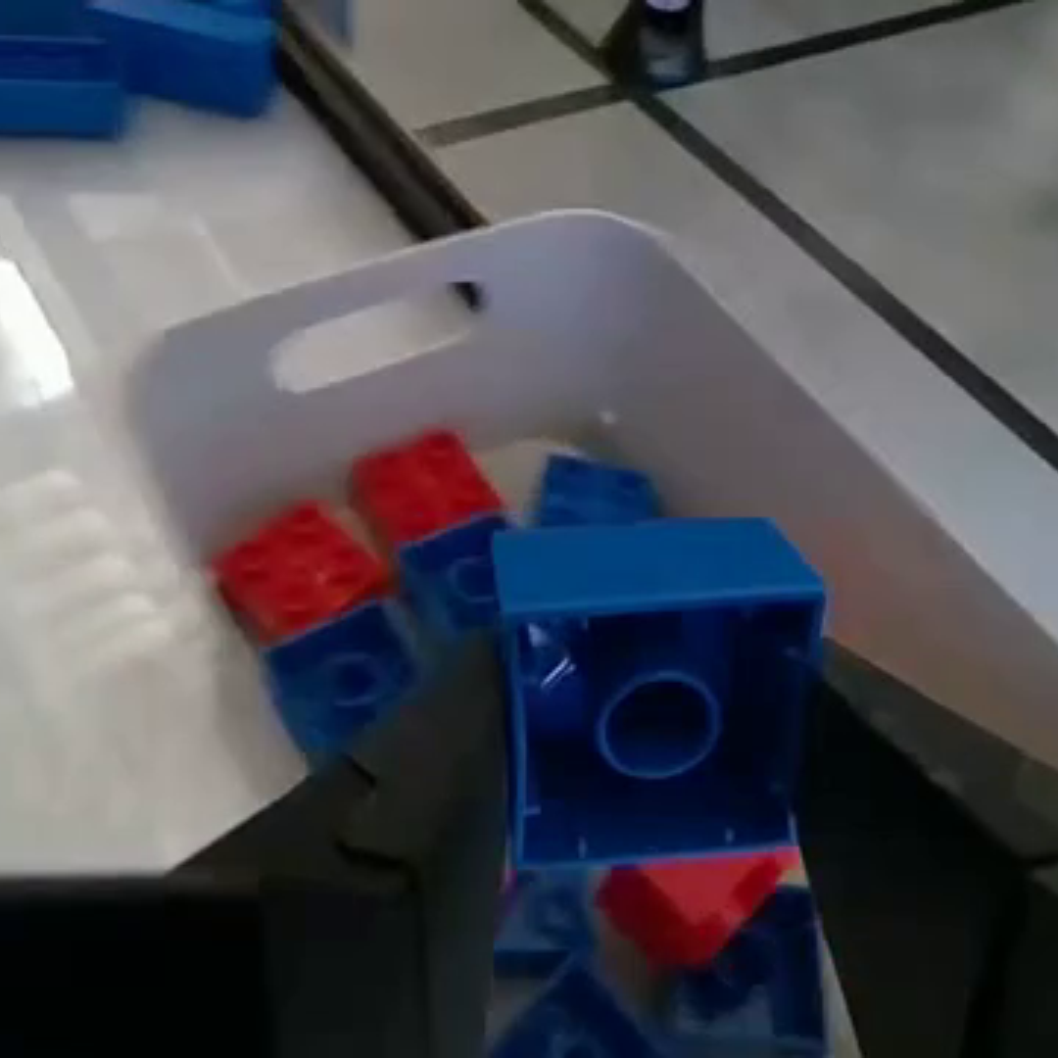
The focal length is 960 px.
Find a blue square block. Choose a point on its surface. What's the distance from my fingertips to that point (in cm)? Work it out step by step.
Where the fingertips would meet: pixel (631, 688), depth ≈ 10.9 cm
Blue square block: pixel (650, 692), depth ≈ 10.2 cm
Ahead = object depth - fingertip depth = 10.2 - 10.9 = -0.7 cm
Right of the fingertips ≈ 0.2 cm
Down from the fingertips ≈ -0.1 cm
Straight-line distance = √(ahead² + right² + down²) = √((-0.7)² + 0.2² + (-0.1)²) = 0.7 cm
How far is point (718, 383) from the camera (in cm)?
23.8
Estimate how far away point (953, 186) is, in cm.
198.2
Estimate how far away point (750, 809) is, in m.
0.102
